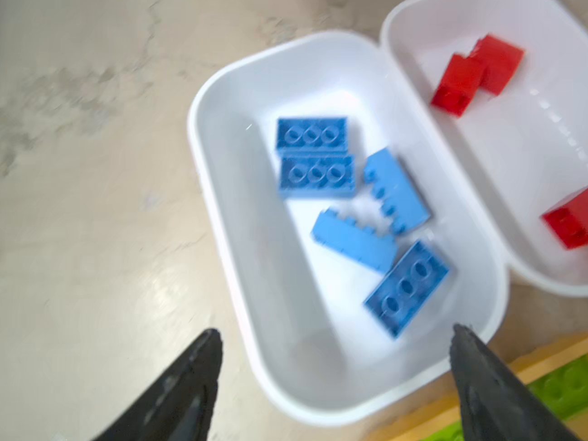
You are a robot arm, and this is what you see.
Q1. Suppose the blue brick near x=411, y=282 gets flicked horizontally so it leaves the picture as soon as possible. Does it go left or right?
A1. Right.

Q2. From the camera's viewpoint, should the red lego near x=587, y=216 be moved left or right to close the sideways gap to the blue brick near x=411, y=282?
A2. Left.

